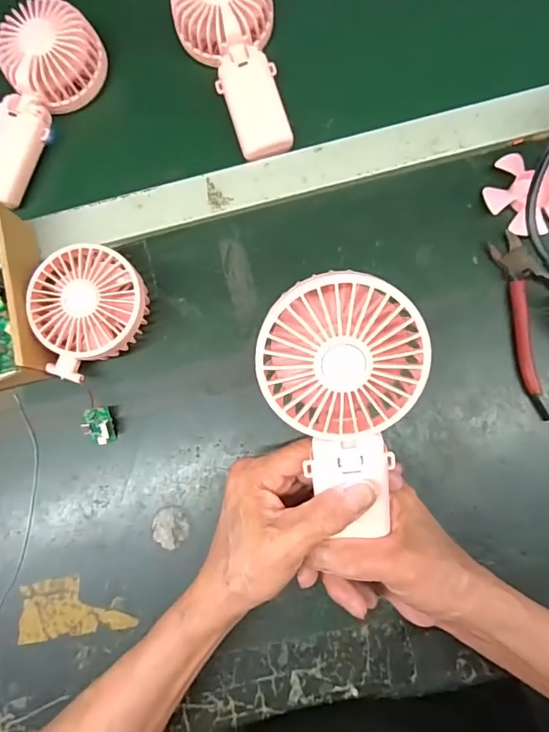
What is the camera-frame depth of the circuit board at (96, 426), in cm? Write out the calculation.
Opposite edges: (99, 407), (99, 445)
True span across the line of sight: about 3.1 cm
Span in the image = 445 - 407 = 38 px
Focal length: about 480 px
Distance = focal length * true span / span in the image = 480 * 3.1 / 38 = 39.2 cm
